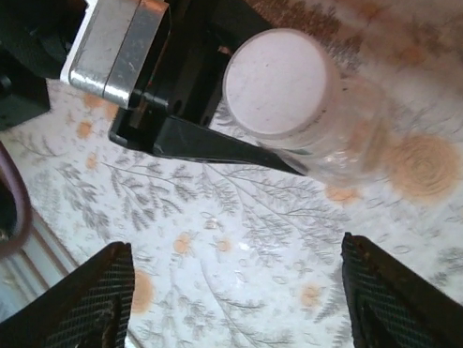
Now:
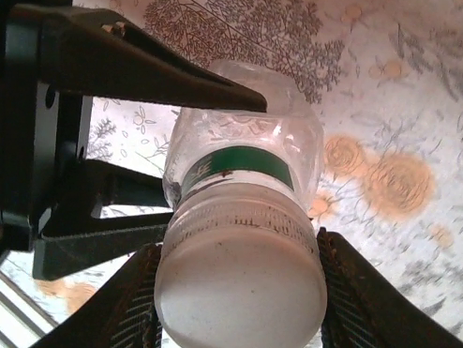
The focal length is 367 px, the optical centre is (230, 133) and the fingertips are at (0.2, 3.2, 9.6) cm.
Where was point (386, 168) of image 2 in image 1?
[410, 150]
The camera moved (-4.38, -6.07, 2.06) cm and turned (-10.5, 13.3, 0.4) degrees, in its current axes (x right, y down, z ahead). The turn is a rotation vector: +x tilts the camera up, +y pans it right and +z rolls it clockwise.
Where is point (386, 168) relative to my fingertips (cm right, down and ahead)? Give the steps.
Same point in image 1: (410, 150)
Lens distortion: small
Corrected for the turn = (410, 150) rotated by (10.5, -13.3, -0.4) degrees = (314, 83)
Shift in y = 83 - 168 = -85 px
Pixels from centre = 83 - 133 = -50 px
Depth = (focal length * move down - pixels from centre * move ahead) / shift = (367 * (-6.07) - (-50) * 2.06) / (-85) = (-2227.69 - (-103)) / (-85) = -2124.69 / (-85) = 25.0 cm
Right of the camera = (x - centre x) * depth / focal length = (386 - 230) * 25.0 / 367 = 10.6 cm
Down from the camera = (y - centre y) * depth / focal length = (168 - 133) * 25.0 / 367 = 2.4 cm
Offset = (right, down, depth) - fingertips = (10.6, 2.4, 25.0) - (0.2, 3.2, 9.6) = (10.4, -0.8, 15.4) cm
If I closed now, would that point be between the fingertips? no
